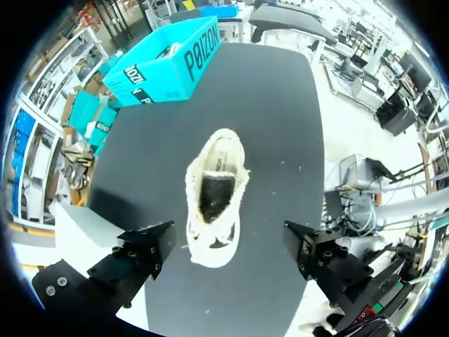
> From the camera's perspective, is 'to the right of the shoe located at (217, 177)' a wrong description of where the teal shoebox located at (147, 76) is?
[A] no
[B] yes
B
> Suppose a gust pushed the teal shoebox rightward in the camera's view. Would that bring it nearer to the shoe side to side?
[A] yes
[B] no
A
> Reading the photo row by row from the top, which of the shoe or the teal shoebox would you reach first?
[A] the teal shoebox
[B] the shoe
A
